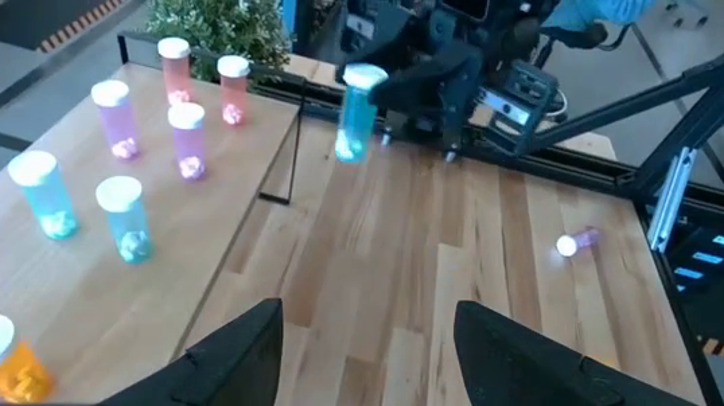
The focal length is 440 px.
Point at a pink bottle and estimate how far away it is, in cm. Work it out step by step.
Location: (109, 93)
Edges: (108, 81), (123, 159)
Span in the image = sqrt((123 - 108)**2 + (159 - 81)**2) = 79 px
Physical span ~ 6.6 cm
Distance from the camera = focal length * physical span / span in the image = 440 * 6.6 / 79 = 36.8 cm
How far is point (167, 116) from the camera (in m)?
0.427
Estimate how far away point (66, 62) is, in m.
2.110
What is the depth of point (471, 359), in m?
0.096
